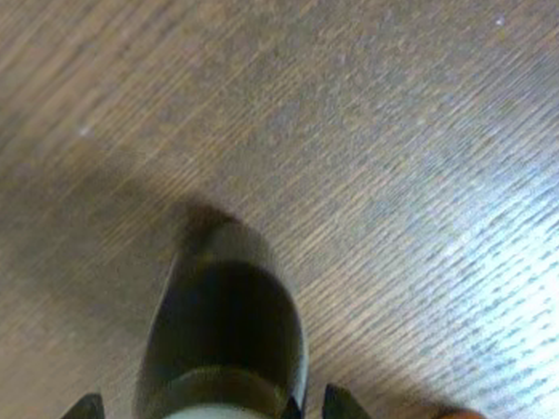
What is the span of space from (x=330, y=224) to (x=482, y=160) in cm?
4.8

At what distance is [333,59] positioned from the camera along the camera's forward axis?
0.518 feet

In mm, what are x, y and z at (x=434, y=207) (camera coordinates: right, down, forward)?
(47, 0, 169)

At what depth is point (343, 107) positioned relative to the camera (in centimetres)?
16.1

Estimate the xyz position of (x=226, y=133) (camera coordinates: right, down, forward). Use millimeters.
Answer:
(-16, -23, 158)

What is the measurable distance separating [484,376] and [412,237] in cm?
5.4

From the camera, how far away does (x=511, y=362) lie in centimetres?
18.1

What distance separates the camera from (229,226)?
0.163m

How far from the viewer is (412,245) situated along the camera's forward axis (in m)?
0.171

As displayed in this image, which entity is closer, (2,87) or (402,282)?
(2,87)

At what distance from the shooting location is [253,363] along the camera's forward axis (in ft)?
0.299

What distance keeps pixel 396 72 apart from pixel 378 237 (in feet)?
0.162

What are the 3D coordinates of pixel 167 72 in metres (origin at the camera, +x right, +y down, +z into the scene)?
(-0.033, -0.041, 0.153)

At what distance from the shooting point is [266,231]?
0.541 feet

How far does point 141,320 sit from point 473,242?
10.8 centimetres

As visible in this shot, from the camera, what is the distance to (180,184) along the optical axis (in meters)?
0.159

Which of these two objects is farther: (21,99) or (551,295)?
(551,295)

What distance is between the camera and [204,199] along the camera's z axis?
0.161 meters

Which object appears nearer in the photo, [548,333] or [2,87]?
[2,87]

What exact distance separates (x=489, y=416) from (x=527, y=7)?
12.9 centimetres
